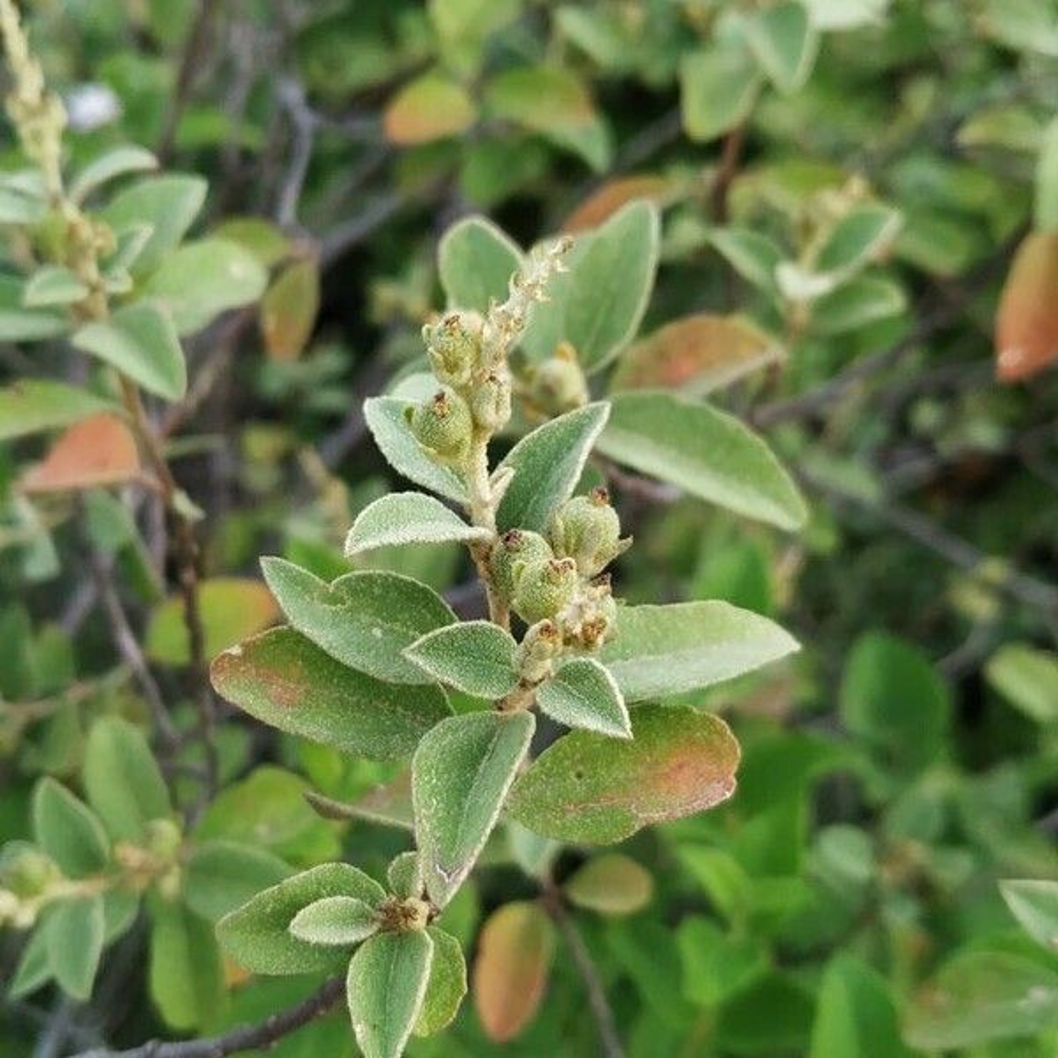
Find the real distance, not the image one, between the green seed capsule near (588,531) and the orange-tinged leaf near (697,355). Round it.
about 7 centimetres
How far from the camera would you say the orange-tinged leaf near (697,355) is? Round it.
about 21 centimetres
camera to the green seed capsule near (588,531) distance pls
Round it.
about 14 centimetres
